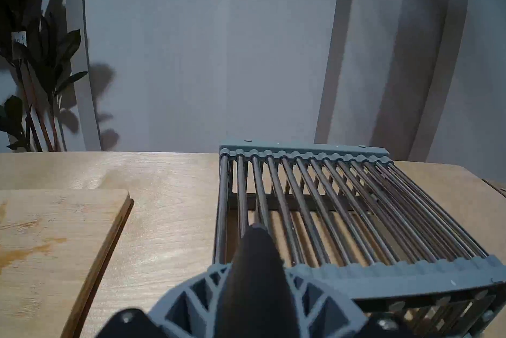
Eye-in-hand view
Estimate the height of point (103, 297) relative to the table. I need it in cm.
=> 0.0 cm
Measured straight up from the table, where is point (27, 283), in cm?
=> 1.8 cm
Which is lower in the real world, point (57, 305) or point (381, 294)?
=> Point (57, 305)
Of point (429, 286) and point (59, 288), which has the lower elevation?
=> Point (59, 288)
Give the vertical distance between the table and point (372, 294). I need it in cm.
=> 9.7 cm
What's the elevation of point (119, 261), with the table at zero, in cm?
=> 0.0 cm
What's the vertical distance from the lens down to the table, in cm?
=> 19.7 cm
